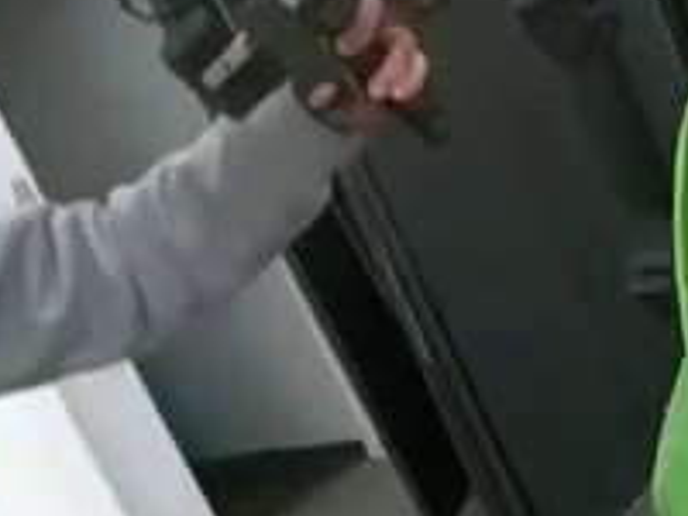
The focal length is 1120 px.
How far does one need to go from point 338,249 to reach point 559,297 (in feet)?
1.955

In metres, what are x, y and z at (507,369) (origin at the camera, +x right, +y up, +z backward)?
(0.374, -0.255, -2.546)

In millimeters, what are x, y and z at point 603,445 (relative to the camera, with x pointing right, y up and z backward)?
(620, -451, -2622)

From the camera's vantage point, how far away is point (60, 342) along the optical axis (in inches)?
32.98

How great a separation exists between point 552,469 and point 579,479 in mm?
81

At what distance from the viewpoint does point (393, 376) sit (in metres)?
2.938

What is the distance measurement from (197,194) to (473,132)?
175.2cm

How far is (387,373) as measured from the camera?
2932 mm

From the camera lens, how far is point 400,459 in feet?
9.784

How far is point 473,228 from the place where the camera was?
8.236 ft

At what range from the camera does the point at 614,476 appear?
263.2 centimetres

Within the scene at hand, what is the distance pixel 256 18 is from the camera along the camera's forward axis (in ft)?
2.331

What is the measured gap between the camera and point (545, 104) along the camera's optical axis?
2.550 meters

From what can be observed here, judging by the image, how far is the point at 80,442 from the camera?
11.568 feet

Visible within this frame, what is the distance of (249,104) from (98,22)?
130.71 inches

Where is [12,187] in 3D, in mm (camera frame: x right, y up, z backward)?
(-934, 201, -3651)
